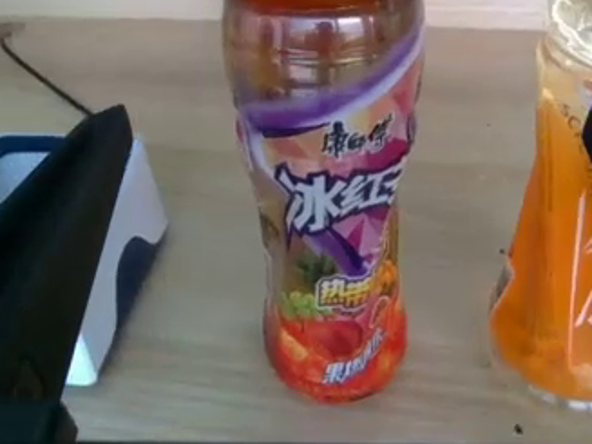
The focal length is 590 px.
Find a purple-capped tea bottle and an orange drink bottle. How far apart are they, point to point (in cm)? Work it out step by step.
Purple-capped tea bottle: at (324, 129), depth ≈ 16.5 cm
Orange drink bottle: at (567, 256), depth ≈ 20.2 cm
Difference across the image ≈ 9.3 cm
Depth difference = 20.2 - 16.5 = 3.7 cm
Straight-line distance = sqrt(difference across the image^2 + depth difference^2) = sqrt(9.3^2 + 3.7^2) = 10.0 cm
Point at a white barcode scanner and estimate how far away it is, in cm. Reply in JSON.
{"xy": [134, 216], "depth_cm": 29.5}
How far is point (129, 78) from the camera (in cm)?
49.2
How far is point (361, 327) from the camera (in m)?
0.22
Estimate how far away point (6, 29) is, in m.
0.59
